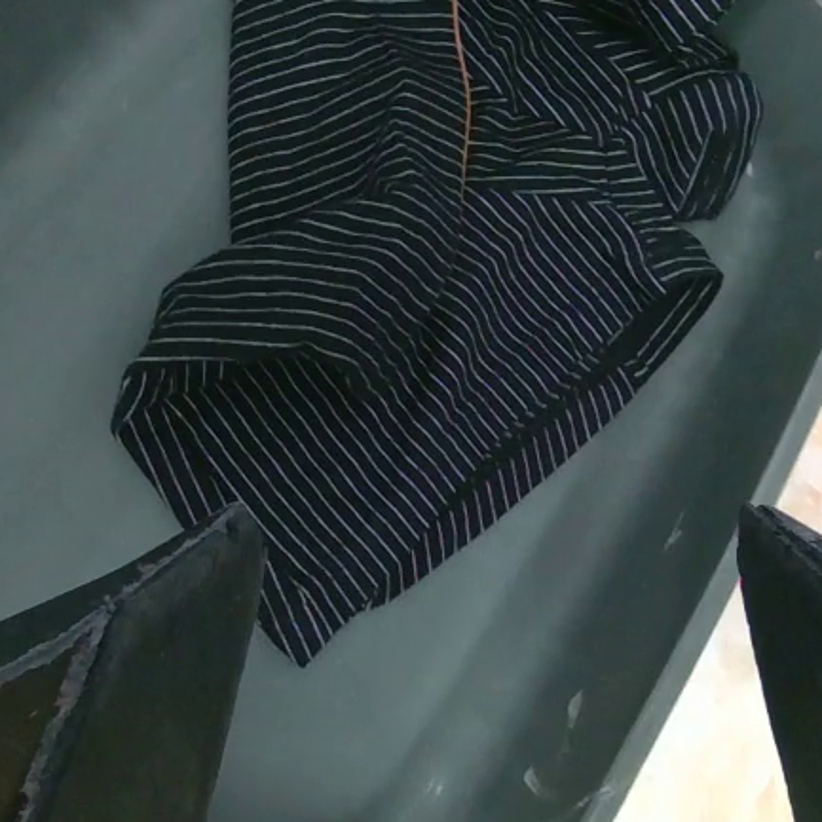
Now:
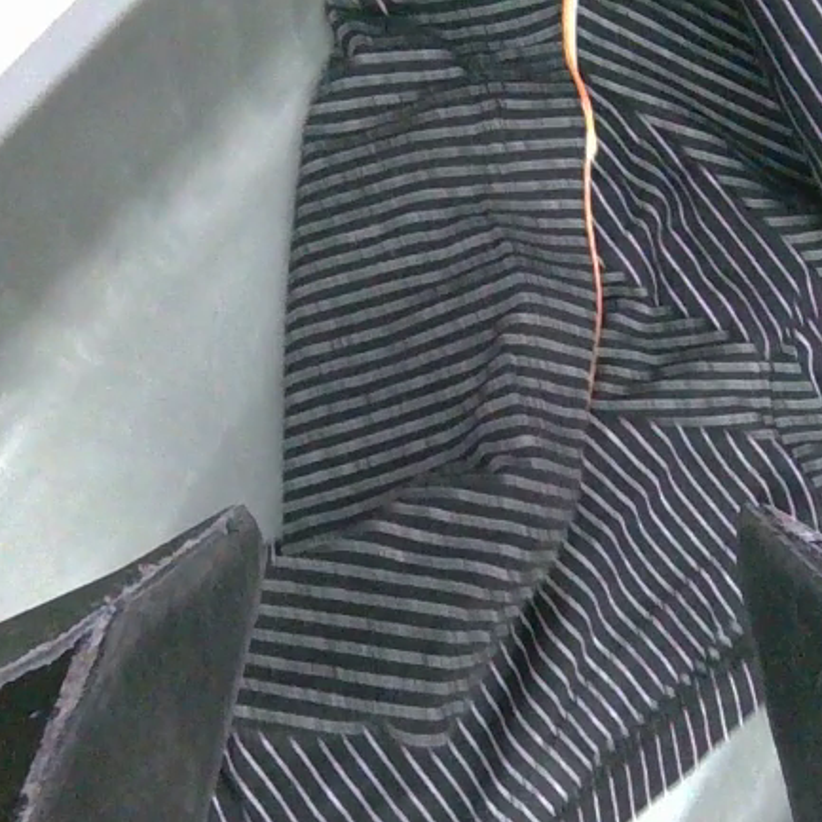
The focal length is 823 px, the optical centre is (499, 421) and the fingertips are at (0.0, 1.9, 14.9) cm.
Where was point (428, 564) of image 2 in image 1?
[342, 247]
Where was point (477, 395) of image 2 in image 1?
[375, 151]
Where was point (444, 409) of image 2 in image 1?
[351, 169]
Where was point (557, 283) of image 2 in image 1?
[433, 78]
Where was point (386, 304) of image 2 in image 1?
[305, 97]
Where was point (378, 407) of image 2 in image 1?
[302, 172]
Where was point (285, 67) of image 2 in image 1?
out of view
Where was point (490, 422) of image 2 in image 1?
[385, 165]
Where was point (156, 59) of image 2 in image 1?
out of view
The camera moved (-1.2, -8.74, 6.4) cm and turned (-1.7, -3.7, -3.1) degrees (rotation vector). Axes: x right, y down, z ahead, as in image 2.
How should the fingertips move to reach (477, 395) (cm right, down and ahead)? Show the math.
Same point in image 1: (375, 151)
Lens distortion: small
With the camera's turn undone = (375, 151) rotated by (1.7, 3.7, 3.1) degrees = (443, 121)
Shift in y = 121 - 395 = -274 px
Pixels from centre = 121 - 421 = -300 px
Depth = (focal length * move down - pixels from centre * move ahead) / shift = (823 * (-8.74) - (-300) * 6.4) / (-274) = (-7193.02 - (-1920)) / (-274) = -5273.02 / (-274) = 19.2 cm
Right of the camera = (x - centre x) * depth / focal length = (477 - 499) * 19.2 / 823 = -0.5 cm
Down from the camera = (y - centre y) * depth / focal length = (395 - 421) * 19.2 / 823 = -0.6 cm
From the fingertips = (right, down, depth) - fingertips = (-0.5, -0.6, 19.2) - (0.0, 1.9, 14.9) = (-0.5, -2.5, 4.3) cm
Would the fingertips close on that exact spot? no
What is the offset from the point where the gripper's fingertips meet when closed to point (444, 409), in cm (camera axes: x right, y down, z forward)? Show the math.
Same point in image 1: (351, 169)
Lens distortion: small
With the camera's turn undone = (351, 169) rotated by (1.7, 3.7, 3.1) degrees = (419, 138)
Shift in y = 138 - 409 = -271 px
Pixels from centre = 138 - 421 = -283 px
Depth = (focal length * move down - pixels from centre * move ahead) / shift = (823 * (-8.74) - (-283) * 6.4) / (-271) = (-7193.02 - (-1811.2)) / (-271) = -5381.82 / (-271) = 19.9 cm
Right of the camera = (x - centre x) * depth / focal length = (444 - 499) * 19.9 / 823 = -1.3 cm
Down from the camera = (y - centre y) * depth / focal length = (409 - 421) * 19.9 / 823 = -0.3 cm
From the fingertips = (right, down, depth) - fingertips = (-1.3, -0.3, 19.9) - (0.0, 1.9, 14.9) = (-1.3, -2.2, 5.0) cm
Would the fingertips close on that exact spot? no
